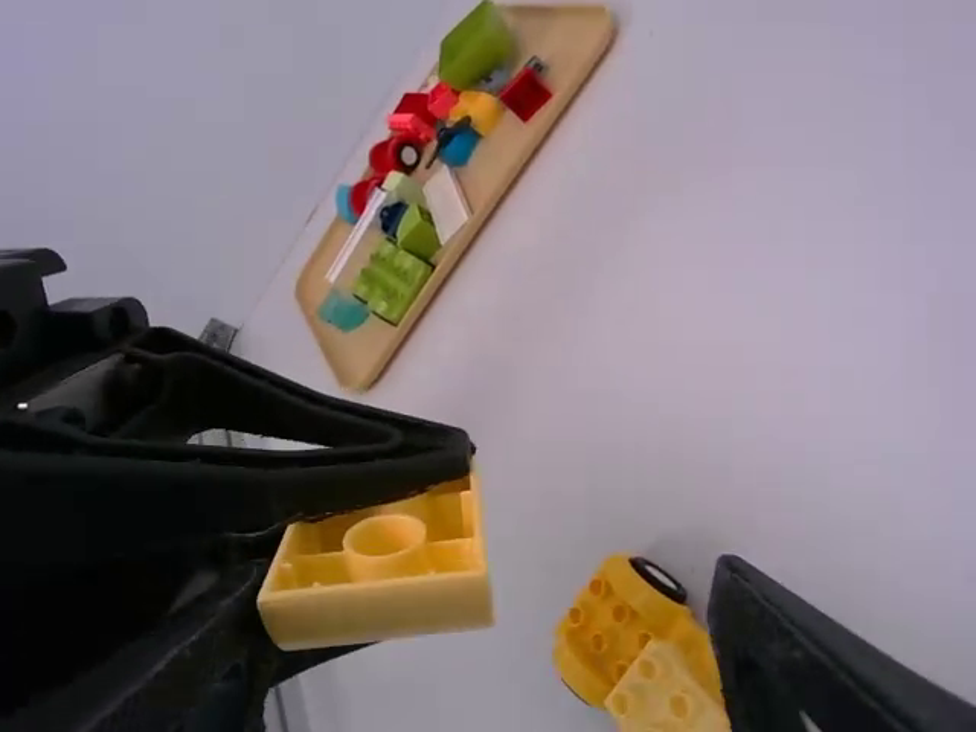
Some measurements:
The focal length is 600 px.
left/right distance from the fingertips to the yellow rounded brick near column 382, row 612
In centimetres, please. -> left by 1.6 centimetres
